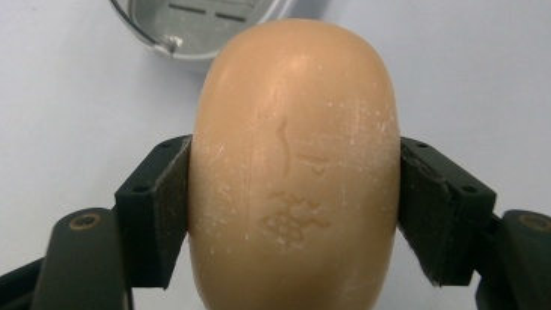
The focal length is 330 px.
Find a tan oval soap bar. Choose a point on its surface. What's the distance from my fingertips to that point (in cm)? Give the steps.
Where the fingertips would meet: pixel (284, 153), depth: about 10.8 cm
Tan oval soap bar: pixel (294, 157), depth: about 7.9 cm
Ahead = object depth - fingertip depth = 7.9 - 10.8 = -2.9 cm
Right of the fingertips: about 0.1 cm
Down from the fingertips: about 0.2 cm
Distance = sqrt(ahead^2 + right^2 + down^2) = sqrt((-2.9)^2 + 0.1^2 + 0.2^2) = 2.9 cm
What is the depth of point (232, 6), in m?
0.162
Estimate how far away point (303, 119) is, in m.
0.080
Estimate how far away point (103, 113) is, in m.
0.196
